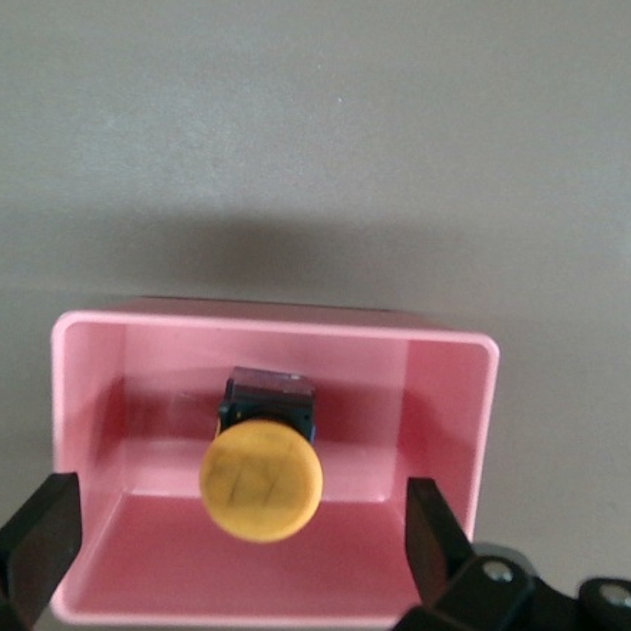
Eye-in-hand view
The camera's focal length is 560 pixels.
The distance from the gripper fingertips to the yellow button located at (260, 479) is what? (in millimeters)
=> 6 mm
